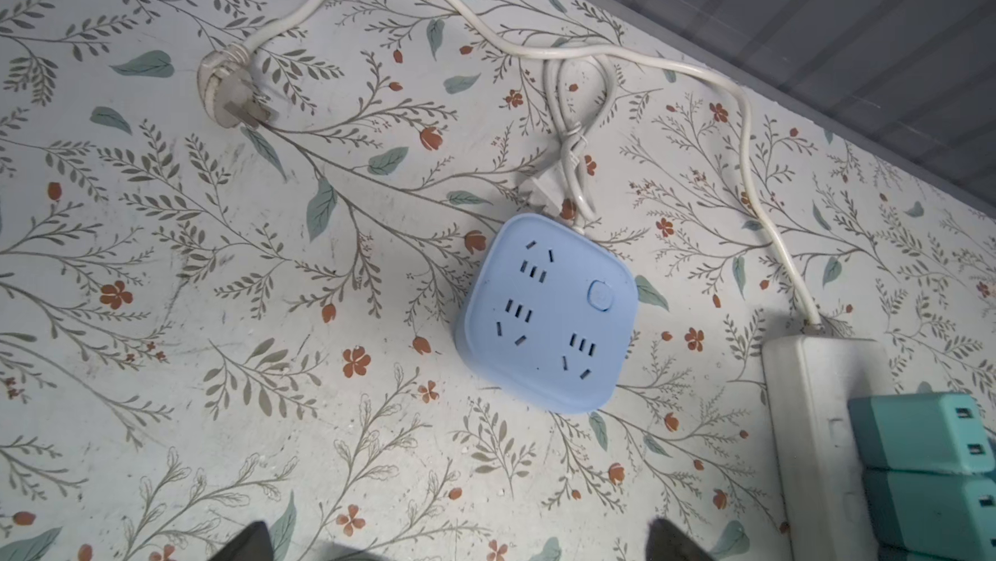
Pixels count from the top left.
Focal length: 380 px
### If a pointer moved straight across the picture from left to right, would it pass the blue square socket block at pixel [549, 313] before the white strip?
yes

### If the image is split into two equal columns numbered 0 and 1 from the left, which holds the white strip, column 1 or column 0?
column 1

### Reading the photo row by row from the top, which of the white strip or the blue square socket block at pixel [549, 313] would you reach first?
the blue square socket block

